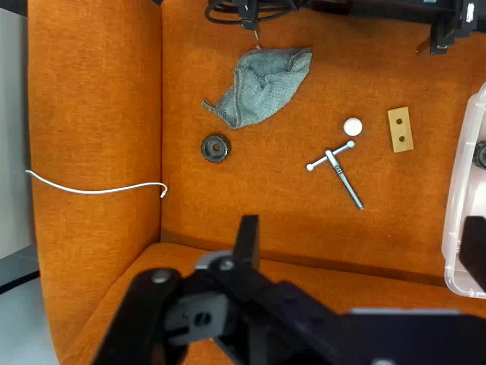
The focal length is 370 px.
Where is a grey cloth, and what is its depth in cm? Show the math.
Location: (272, 70)
Endpoints: (227, 123), (291, 48)
Size in pixels = sqrt((291 - 227)^2 + (123 - 48)^2) = 99 px
Physical size ≈ 20.1 cm
Depth = focal length * physical size / size in pixels = 370 * 20.1 / 99 = 75.1 cm
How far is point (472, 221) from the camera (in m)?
0.153
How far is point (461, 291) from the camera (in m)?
0.732
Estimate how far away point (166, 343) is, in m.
0.095
